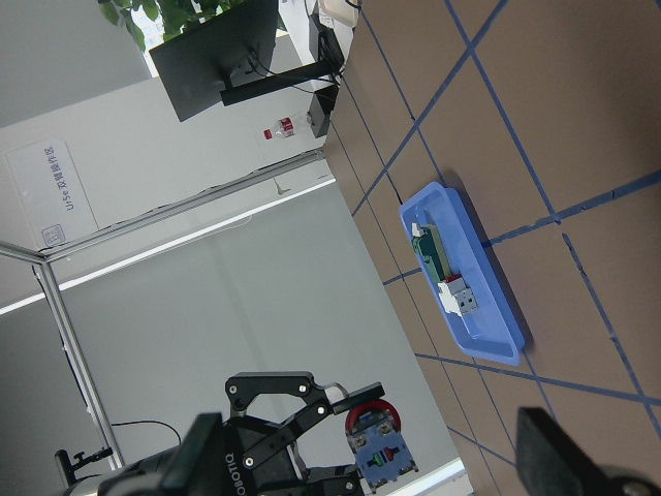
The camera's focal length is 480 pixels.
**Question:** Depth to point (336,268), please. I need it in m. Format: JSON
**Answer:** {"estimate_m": 2.57}

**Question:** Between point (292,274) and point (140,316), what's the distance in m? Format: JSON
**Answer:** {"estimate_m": 0.80}

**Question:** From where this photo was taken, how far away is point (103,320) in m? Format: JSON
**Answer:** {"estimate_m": 2.42}

